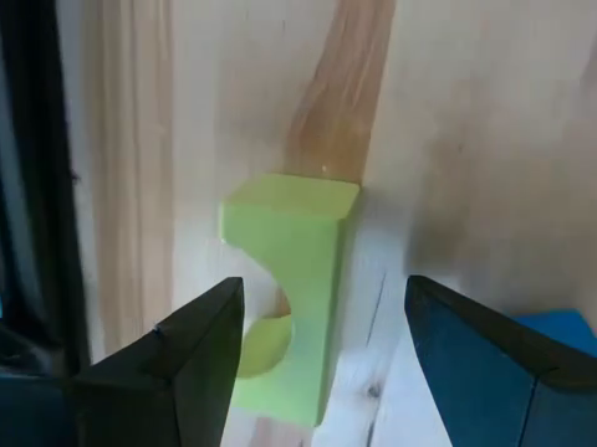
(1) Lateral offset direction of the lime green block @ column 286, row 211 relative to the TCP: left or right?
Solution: left
